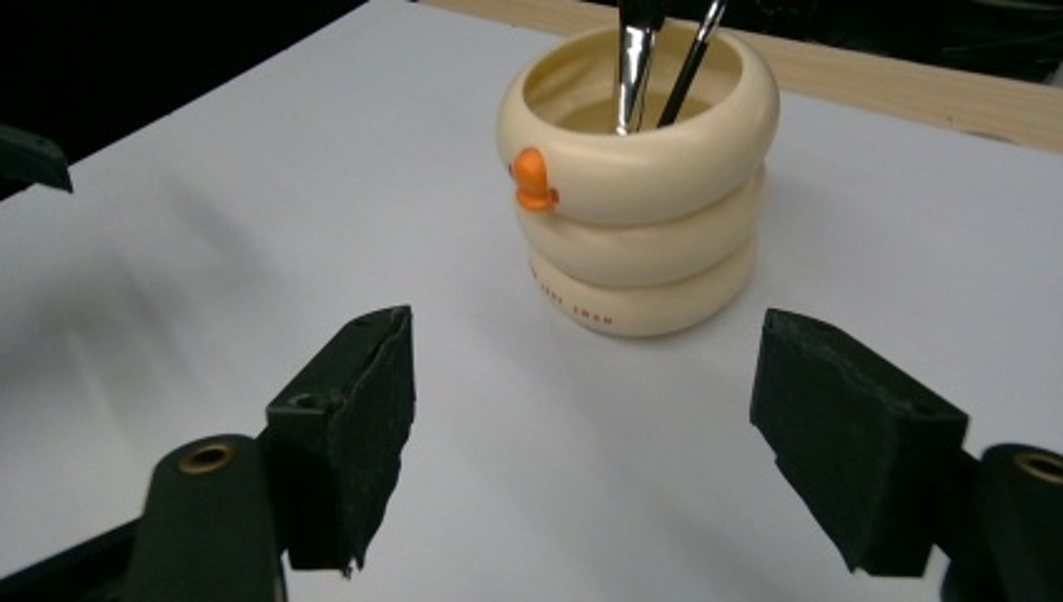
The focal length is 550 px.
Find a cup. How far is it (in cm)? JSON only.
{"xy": [635, 204], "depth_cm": 17.6}
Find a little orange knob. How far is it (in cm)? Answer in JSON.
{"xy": [537, 196], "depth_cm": 18.6}
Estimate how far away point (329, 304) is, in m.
0.294
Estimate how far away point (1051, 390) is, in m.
0.191
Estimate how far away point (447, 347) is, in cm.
25.8
